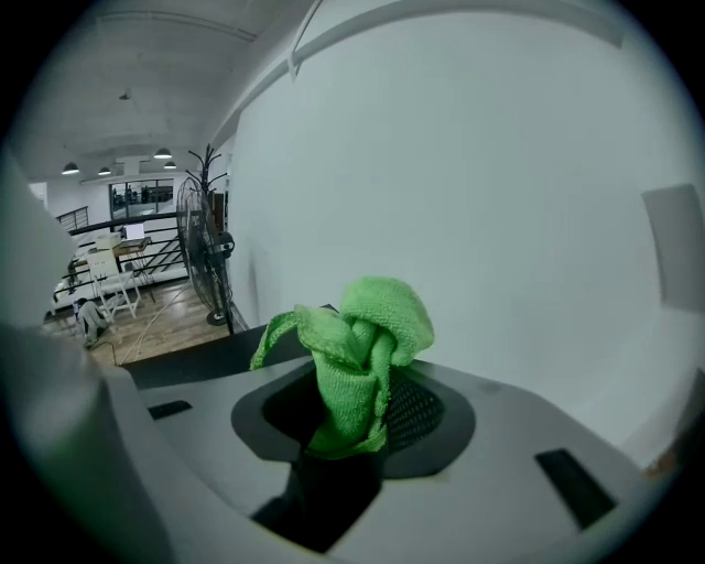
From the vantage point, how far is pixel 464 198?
282 millimetres

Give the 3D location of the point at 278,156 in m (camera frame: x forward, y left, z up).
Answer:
(0.653, 0.366, 0.577)

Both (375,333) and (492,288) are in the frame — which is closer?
(375,333)

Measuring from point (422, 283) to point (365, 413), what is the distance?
33.6 centimetres

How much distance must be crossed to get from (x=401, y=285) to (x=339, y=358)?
0.157 feet

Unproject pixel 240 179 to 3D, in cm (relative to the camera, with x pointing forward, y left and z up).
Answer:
(100.4, 85.9, 74.4)

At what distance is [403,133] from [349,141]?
17.1 centimetres

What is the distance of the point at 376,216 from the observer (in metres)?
0.41

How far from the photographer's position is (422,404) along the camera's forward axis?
60 millimetres

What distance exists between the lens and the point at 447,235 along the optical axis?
1.042ft

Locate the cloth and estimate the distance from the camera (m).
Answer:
(364,343), 0.081 m

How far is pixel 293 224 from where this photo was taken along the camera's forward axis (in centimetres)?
64.0

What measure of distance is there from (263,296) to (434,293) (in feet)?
3.17

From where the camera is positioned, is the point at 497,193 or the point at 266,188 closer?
the point at 497,193

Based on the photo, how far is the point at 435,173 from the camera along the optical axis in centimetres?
30.4

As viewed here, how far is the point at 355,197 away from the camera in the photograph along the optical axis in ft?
1.45

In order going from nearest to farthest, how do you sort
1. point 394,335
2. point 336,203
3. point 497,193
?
point 394,335 → point 497,193 → point 336,203

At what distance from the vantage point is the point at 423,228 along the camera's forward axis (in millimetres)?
347
